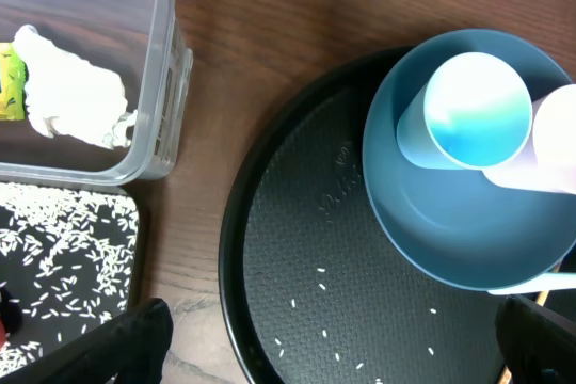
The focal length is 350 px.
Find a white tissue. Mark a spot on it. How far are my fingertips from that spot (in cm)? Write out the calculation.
Where the fingertips would meet: pixel (331, 315), depth ≈ 9.5 cm
White tissue: pixel (75, 101), depth ≈ 23.4 cm
Forward = object depth - fingertip depth = 23.4 - 9.5 = 13.9 cm
Right of the fingertips ≈ -17.7 cm
Down from the fingertips ≈ -9.6 cm
Distance = √(forward² + right² + down²) = √(13.9² + (-17.7)² + (-9.6)²) = 24.5 cm
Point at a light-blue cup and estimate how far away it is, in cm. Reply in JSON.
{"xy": [464, 126], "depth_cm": 26.6}
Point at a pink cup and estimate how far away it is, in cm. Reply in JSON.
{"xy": [571, 160], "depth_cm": 23.4}
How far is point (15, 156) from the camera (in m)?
0.251
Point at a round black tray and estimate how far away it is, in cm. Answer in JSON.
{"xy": [301, 227], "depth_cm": 28.3}
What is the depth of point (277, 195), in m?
0.281
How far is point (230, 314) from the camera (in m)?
0.257
